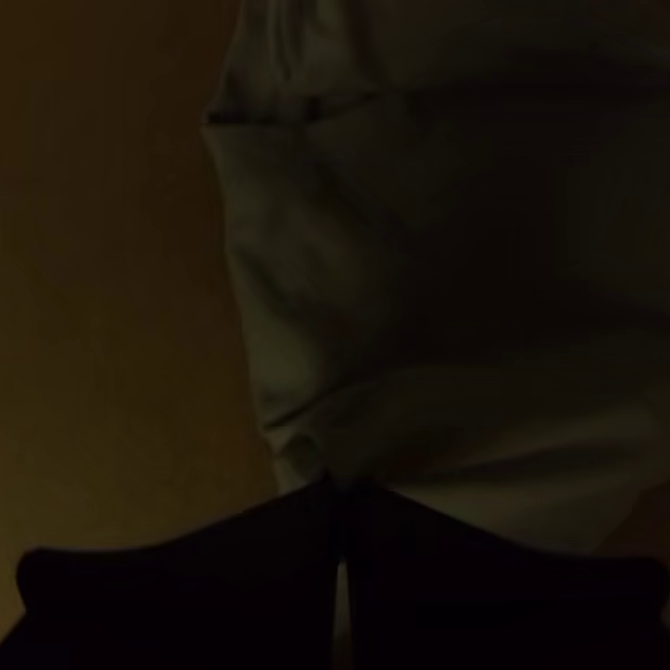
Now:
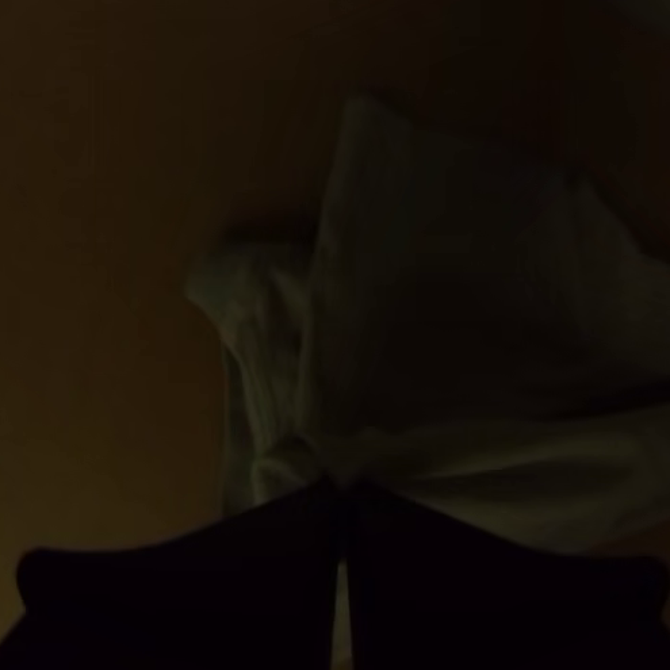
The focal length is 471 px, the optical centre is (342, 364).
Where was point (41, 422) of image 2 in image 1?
[55, 47]
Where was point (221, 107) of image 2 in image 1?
out of view
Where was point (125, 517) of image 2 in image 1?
[115, 114]
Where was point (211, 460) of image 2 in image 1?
[220, 58]
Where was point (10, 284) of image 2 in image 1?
out of view
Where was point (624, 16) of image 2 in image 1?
out of view
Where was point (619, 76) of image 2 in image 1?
out of view
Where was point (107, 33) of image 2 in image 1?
out of view
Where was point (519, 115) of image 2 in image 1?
out of view
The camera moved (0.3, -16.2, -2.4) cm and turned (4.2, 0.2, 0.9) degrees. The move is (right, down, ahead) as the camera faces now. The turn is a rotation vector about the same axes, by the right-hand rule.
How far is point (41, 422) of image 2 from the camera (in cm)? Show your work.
Match in image 1: (55, 47)
Lens distortion: too large to triangulate
Depth by eye ~ 18.3 cm
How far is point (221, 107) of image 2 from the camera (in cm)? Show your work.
Match in image 1: out of view, so can't triangulate
Depth by eye ~ 20.1 cm
